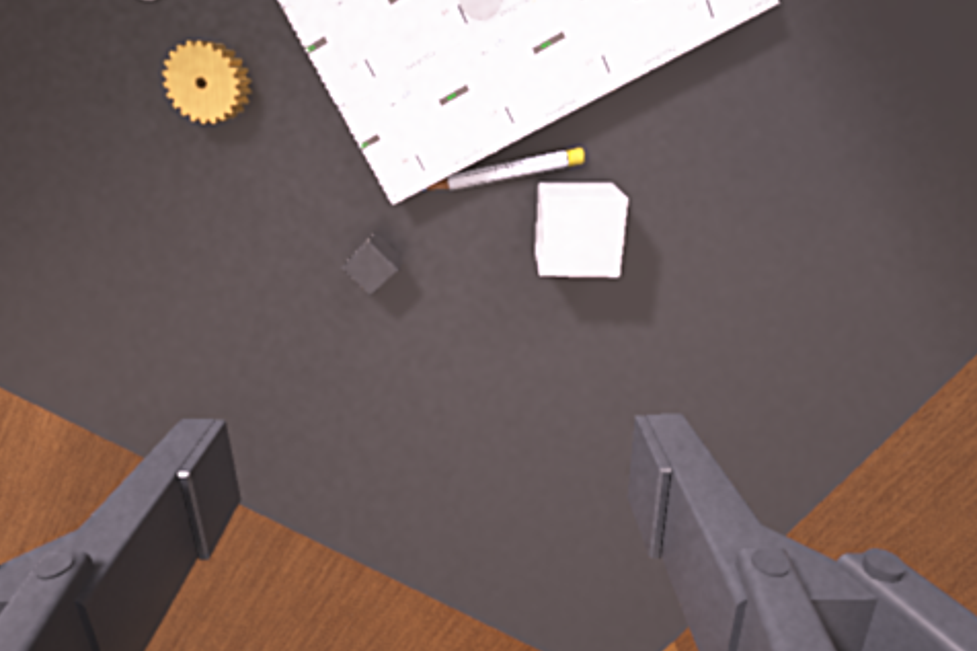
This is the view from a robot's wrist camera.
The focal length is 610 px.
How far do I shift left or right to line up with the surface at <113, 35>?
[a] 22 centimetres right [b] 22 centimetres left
b
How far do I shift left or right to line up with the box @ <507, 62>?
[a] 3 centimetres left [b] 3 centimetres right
b
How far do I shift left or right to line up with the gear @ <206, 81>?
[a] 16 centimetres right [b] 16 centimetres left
b
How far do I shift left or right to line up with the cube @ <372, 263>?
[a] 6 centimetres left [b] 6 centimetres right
a
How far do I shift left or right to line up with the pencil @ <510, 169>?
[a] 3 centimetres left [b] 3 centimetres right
b
